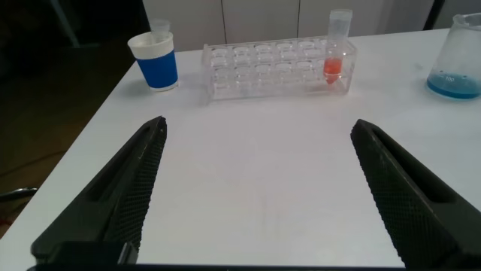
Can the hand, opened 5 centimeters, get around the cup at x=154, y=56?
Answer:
No.
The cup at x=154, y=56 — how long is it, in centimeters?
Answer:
10.6 centimeters.
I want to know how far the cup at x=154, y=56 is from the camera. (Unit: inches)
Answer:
16.2 inches.
